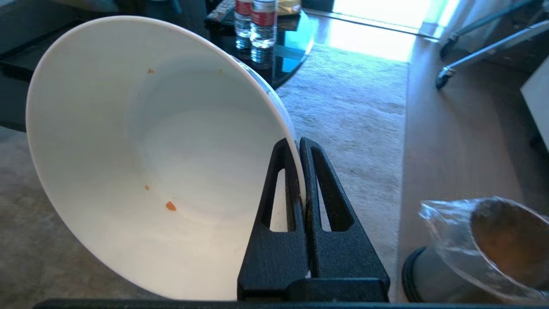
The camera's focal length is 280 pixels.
The camera sees the spot at pixel (513, 16) at a depth of 4.8 feet.
Between the bin @ (433, 274) and the spot at pixel (470, 292), the nearer to the camera turns out to be the spot at pixel (470, 292).
The vector from the spot at pixel (413, 170) to the bin @ (433, 274) has a length of 1.5 feet.
The spot at pixel (471, 75) appears at a camera distance of 4.9 feet.
